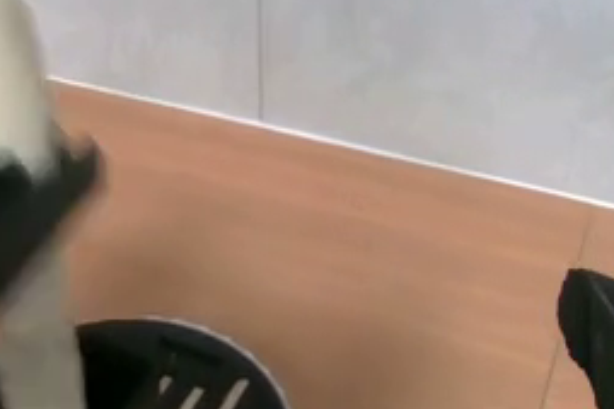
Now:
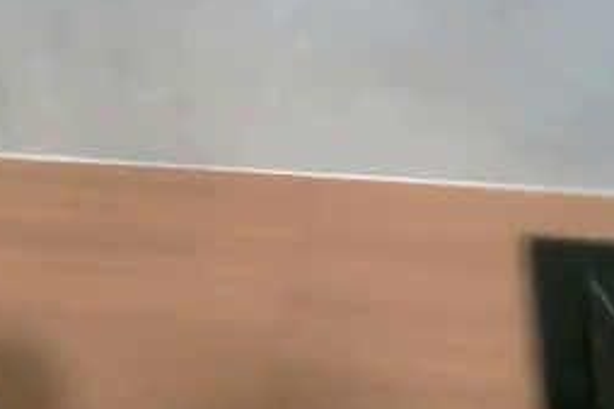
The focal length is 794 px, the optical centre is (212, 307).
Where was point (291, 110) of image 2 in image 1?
[601, 130]
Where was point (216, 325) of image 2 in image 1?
[479, 370]
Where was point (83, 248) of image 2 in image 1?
[327, 245]
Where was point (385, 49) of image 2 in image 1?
out of view
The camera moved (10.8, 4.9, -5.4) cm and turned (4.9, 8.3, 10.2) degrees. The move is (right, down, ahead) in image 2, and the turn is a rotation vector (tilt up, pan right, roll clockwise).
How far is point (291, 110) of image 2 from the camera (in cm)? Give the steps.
Match in image 1: (601, 130)
Lens distortion: small
Corrected for the turn = (601, 130) rotated by (-4.9, -8.3, -10.2) degrees = (434, 156)
Parallax in x = 434 - 291 = 143 px
Pixels from centre = 434 - 212 = 222 px
Depth = (focal length * move right - pixels from centre * move ahead) / parallax = (794 * 10.8 - 222 * (-5.4)) / 143 = (8575.2 - (-1198.8)) / 143 = 9774 / 143 = 68.3 cm
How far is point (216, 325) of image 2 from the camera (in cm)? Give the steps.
Match in image 1: (479, 370)
Lens distortion: small
Corrected for the turn = (479, 370) rotated by (-4.9, -8.3, -10.2) degrees = (371, 398)
Parallax in x = 371 - 216 = 155 px
Pixels from centre = 371 - 212 = 159 px
Depth = (focal length * move right - pixels from centre * move ahead) / parallax = (794 * 10.8 - 159 * (-5.4)) / 155 = (8575.2 - (-858.6)) / 155 = 9433.8 / 155 = 60.9 cm
